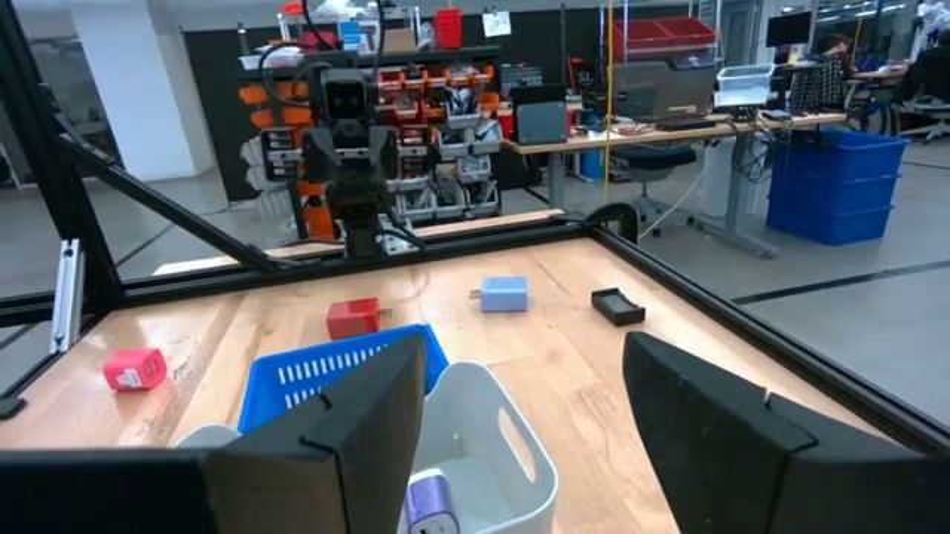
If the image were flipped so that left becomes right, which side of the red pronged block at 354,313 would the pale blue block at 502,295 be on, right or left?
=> left
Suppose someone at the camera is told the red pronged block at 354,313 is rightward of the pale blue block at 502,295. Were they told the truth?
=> no
